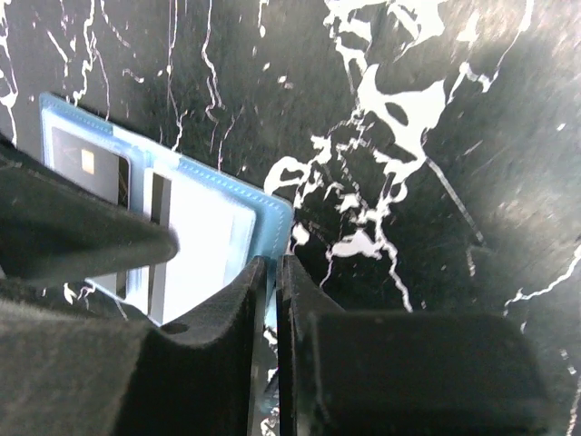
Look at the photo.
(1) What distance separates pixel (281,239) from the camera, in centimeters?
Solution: Approximately 14.8 cm.
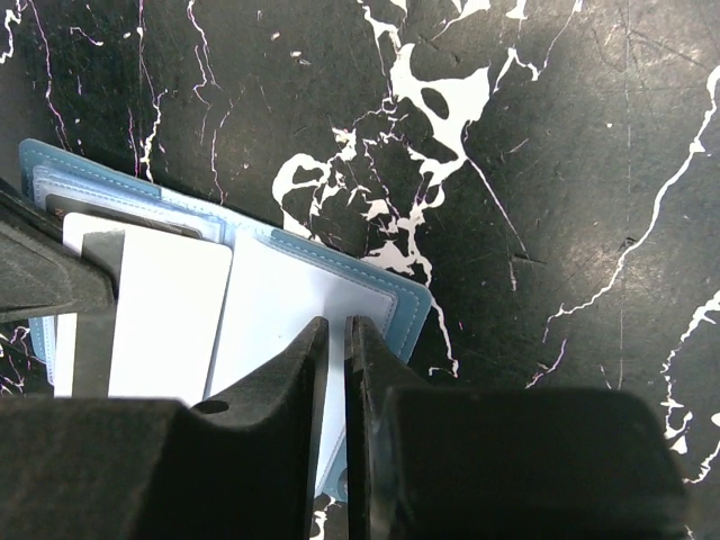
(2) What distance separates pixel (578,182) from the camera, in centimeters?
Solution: Approximately 11.7 cm.
